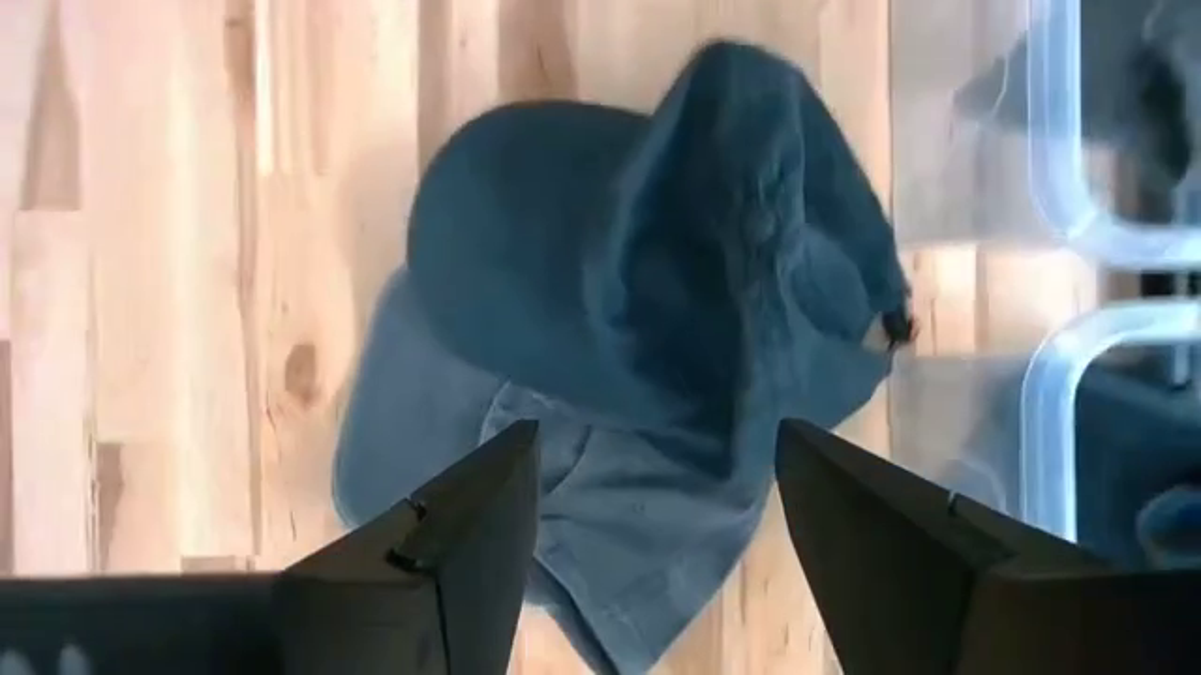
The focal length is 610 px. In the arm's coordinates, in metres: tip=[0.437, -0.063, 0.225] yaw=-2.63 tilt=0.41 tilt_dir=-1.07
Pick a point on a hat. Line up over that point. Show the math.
Hat: pixel (640, 297)
Going straight down, the gripper lands at: (632, 393)
Offset right in the image ≈ 0.003 m
Offset up in the image ≈ 0.046 m
Image right, in the arm's axes = (cos(yaw), sin(yaw)) = (cos(-2.63), sin(-2.63)) = (-0.872, -0.490)
Image up, in the arm's axes = (-sin(yaw), cos(yaw)) = (0.490, -0.872)
Move = offset right × image right + offset up × image up = 0.003 × (-0.872, -0.490) + 0.046 × (0.490, -0.872) = (0.020, -0.042) m
New position = tip + move = (0.437, -0.063) + (0.020, -0.042) = (0.457, -0.105) m
Length of the move = √(0.020² + (-0.042)²) = 0.047 m
Lined up before moving (within 0.02 m)? 0.047 ≥ 0.02, so no
